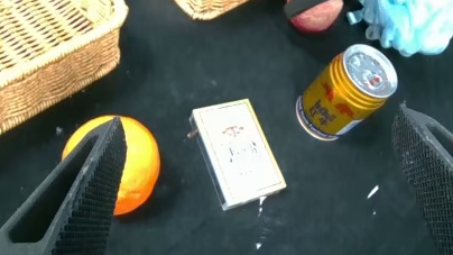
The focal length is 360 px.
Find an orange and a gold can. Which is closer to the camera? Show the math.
Orange: pixel (140, 173), depth: about 25.7 cm
Gold can: pixel (352, 88), depth: about 33.4 cm
Comparison: 25.7 < 33.4
Closer to the camera: orange
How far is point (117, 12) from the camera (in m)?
0.305
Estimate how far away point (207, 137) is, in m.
0.337
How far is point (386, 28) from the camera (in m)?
0.466
